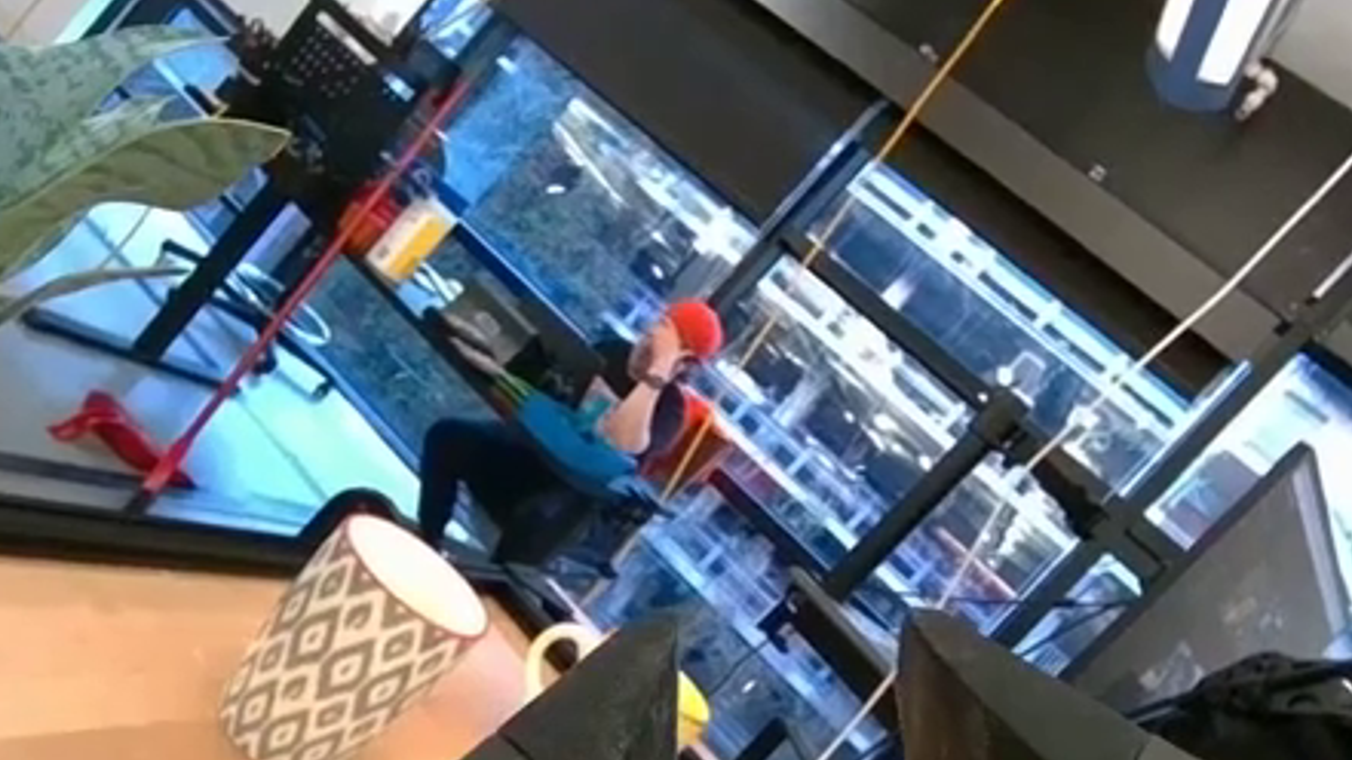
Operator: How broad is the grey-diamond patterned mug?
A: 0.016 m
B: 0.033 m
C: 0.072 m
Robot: C
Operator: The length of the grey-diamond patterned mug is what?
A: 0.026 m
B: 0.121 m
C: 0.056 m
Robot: B
